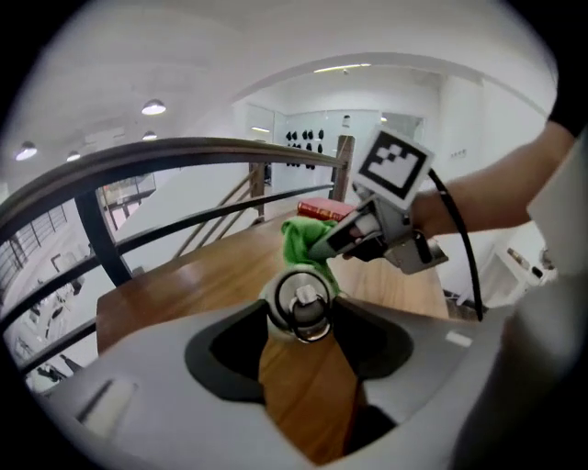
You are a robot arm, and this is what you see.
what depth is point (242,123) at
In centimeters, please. roughly 233.0 centimeters
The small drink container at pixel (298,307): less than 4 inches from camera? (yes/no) yes
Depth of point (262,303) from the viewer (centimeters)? roughly 8.3 centimeters
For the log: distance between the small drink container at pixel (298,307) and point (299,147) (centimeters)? roughly 400.1 centimeters
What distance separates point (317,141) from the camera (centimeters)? roughly 302.0 centimeters
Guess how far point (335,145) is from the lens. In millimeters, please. roughly 2851 millimeters
